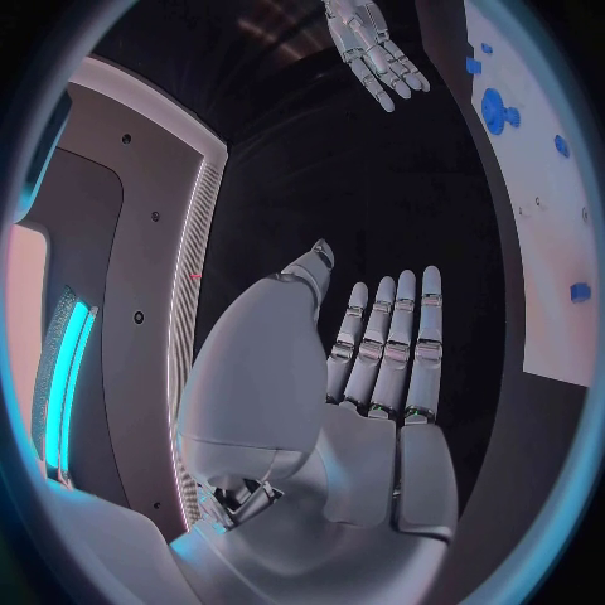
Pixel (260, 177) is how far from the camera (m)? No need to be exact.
0.98 m
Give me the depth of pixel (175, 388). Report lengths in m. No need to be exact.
1.00 m
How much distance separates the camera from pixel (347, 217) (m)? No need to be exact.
0.66 m
